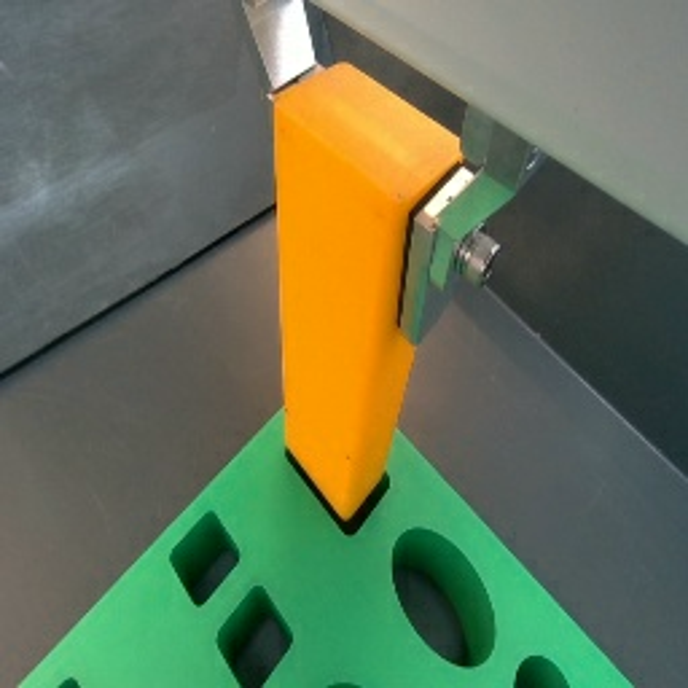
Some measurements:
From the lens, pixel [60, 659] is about 7 inches away.
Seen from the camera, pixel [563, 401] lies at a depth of 13 inches.
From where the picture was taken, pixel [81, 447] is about 11 inches away.
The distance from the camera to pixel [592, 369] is 13 inches.
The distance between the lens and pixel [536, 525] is 11 inches.
